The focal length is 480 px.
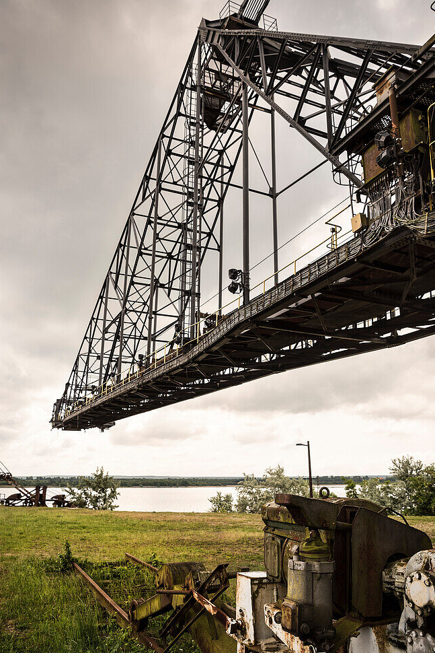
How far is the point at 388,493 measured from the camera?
46841 mm

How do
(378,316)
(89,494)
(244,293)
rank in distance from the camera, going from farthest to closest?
(89,494), (244,293), (378,316)

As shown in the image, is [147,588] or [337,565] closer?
[337,565]

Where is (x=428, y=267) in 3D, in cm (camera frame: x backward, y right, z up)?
(-1252, 551, 153)

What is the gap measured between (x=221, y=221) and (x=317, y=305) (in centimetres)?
2228

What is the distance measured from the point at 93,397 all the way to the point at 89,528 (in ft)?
68.7

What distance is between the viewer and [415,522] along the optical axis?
21.6 m

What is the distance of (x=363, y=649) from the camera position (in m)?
3.16

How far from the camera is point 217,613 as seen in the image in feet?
17.0

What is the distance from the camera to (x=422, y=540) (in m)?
3.45

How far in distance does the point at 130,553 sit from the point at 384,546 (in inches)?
555

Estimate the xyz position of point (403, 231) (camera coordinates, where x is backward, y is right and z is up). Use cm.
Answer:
(-1085, 419, 213)

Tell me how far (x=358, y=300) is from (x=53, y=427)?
5057 centimetres

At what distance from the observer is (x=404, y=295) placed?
13.0m

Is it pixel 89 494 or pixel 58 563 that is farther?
pixel 89 494

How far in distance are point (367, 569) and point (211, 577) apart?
3188 mm

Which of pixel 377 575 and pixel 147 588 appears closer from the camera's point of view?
pixel 377 575

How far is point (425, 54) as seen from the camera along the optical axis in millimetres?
12141

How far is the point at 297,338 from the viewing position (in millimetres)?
18685

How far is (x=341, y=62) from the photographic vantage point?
65.2ft

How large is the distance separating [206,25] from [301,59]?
1178cm

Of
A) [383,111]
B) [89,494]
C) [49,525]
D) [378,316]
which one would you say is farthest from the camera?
[89,494]

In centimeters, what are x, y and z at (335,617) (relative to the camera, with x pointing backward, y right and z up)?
(-361, 89, -221)
